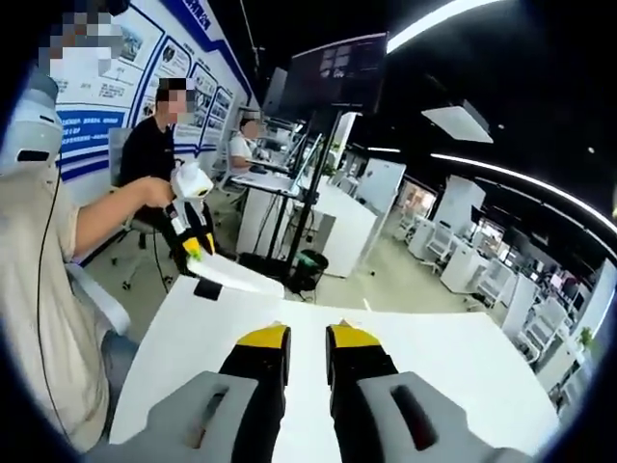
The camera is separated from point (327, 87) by 66 cm.
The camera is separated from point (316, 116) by 83 cm.
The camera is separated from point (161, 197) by 33 cm.
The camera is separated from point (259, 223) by 175 cm.
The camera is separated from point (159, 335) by 22 cm.
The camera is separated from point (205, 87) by 197 cm.
